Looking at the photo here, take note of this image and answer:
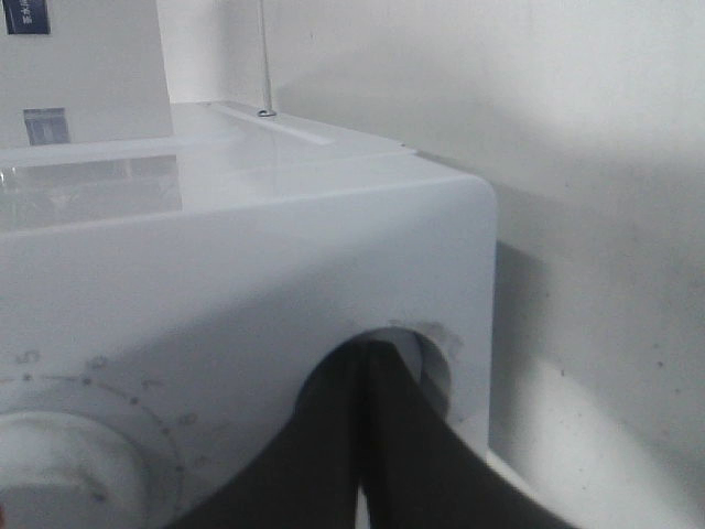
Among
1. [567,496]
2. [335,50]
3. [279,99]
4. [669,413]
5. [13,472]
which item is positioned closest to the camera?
[13,472]

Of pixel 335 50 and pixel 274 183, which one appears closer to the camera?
pixel 274 183

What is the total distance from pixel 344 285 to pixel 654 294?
0.183 feet

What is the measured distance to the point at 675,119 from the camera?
0.091m

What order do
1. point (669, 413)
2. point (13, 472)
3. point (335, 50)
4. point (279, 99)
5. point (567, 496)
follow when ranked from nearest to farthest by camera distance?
1. point (13, 472)
2. point (669, 413)
3. point (567, 496)
4. point (335, 50)
5. point (279, 99)

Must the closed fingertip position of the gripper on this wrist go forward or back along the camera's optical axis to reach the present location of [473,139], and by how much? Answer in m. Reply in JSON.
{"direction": "forward", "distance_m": 0.026}

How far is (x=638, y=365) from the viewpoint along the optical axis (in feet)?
0.345

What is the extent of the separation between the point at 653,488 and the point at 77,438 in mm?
102

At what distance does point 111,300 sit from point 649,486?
0.104m

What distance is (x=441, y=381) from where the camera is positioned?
117 mm

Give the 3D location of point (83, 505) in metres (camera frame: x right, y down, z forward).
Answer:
(-0.037, 0.036, 0.076)

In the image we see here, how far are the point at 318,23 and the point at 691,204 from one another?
0.194m

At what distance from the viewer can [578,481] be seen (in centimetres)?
12.5

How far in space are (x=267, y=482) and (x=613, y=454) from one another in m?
0.080

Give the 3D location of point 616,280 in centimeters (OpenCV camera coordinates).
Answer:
(5.1, 0.7, 10.7)

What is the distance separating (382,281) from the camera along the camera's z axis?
0.105 m

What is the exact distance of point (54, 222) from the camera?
0.085 m

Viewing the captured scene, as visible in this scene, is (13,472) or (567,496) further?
(567,496)

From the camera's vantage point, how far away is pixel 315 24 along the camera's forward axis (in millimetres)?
251

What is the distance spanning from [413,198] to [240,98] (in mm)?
332

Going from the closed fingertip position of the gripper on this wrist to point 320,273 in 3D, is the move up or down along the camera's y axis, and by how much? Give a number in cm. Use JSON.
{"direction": "up", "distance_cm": 2.6}

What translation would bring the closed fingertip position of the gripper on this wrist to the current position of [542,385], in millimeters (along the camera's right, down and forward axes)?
(45, 3, 12)

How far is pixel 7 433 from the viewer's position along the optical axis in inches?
3.15

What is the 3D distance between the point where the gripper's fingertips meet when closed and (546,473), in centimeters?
5.5

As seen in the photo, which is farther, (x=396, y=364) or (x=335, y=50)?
(x=335, y=50)

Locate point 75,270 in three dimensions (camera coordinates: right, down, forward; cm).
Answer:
(-4.2, 0.4, 8.4)

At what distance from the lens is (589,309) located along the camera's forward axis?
4.53 inches
